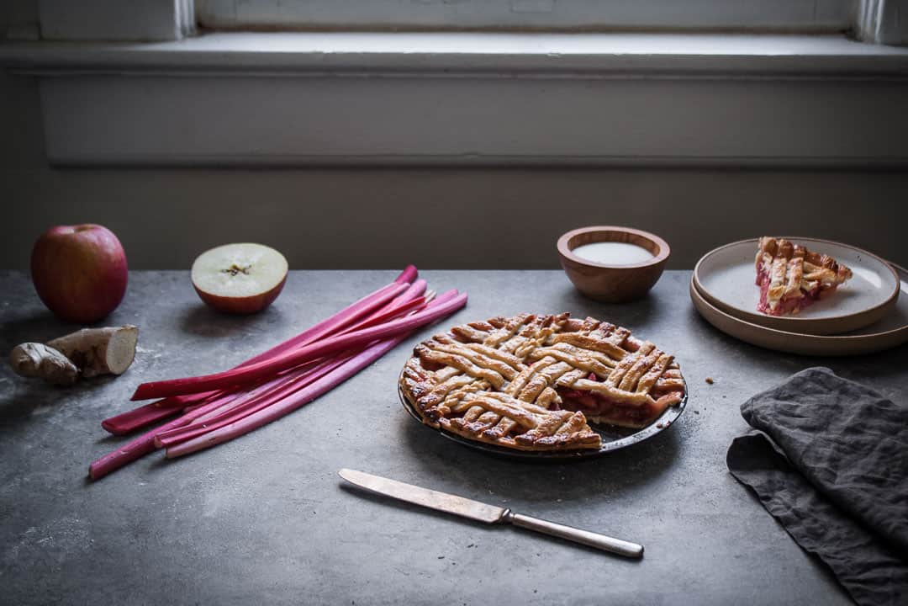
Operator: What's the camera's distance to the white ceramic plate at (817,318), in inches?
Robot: The camera is 46.7 in from the white ceramic plate at (817,318).
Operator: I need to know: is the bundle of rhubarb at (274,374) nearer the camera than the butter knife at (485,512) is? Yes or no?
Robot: No.
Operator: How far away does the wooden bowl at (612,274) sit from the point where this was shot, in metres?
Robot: 1.265 m or so.
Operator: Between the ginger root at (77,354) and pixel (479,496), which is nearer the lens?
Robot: Pretty sure it's pixel (479,496).
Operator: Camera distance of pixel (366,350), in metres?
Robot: Close to 1.198 m.
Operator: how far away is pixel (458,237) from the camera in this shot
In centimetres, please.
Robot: 160.1 cm.
